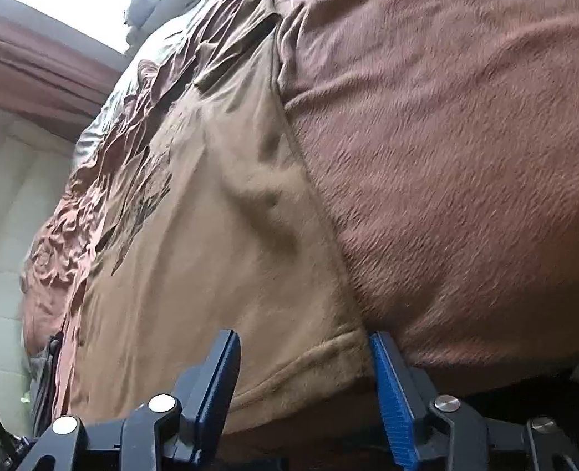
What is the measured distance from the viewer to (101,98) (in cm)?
142.9

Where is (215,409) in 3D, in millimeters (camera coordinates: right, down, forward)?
(-21, 47, 86)

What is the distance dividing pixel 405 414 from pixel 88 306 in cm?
54.3

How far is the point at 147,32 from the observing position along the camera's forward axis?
4.168 ft

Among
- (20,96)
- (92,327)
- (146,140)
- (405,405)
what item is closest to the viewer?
(405,405)

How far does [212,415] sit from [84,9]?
2.028 meters

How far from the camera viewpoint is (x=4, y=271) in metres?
1.035

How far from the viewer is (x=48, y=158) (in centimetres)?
145.0

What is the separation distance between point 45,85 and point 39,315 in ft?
3.817

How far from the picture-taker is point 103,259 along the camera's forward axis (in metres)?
0.500

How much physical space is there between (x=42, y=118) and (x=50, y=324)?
1.219 m

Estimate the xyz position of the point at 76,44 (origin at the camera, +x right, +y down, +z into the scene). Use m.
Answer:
(-1.007, -0.912, 1.249)

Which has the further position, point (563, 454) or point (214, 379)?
point (214, 379)

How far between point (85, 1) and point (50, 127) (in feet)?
2.388

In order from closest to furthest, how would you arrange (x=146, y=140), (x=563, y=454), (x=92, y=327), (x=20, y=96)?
(x=563, y=454) < (x=92, y=327) < (x=146, y=140) < (x=20, y=96)

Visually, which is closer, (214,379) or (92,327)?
(214,379)

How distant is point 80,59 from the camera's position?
4.243 ft

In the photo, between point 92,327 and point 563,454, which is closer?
point 563,454

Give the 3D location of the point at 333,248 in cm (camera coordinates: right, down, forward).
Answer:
(1.8, 0.5, 14.5)

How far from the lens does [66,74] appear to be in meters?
1.276

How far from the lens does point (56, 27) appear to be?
1148 millimetres

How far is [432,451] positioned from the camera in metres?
0.063

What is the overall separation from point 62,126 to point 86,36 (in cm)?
47.4
